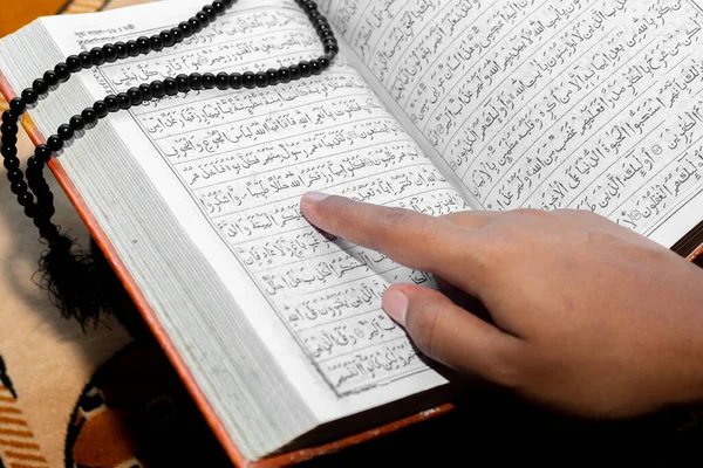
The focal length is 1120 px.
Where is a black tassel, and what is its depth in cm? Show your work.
Position in the image: (73, 282)
Endpoints: (50, 242), (97, 324)
Span in pixels = √((97 - 50)² + (324 - 242)²) = 95 px
Real span ≈ 4.2 cm
Distance = focal length × real span / span in pixels = 1120 × 4.2 / 95 = 49.5 cm
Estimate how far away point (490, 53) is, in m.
0.477
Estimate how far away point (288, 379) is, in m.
0.377
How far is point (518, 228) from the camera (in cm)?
39.2
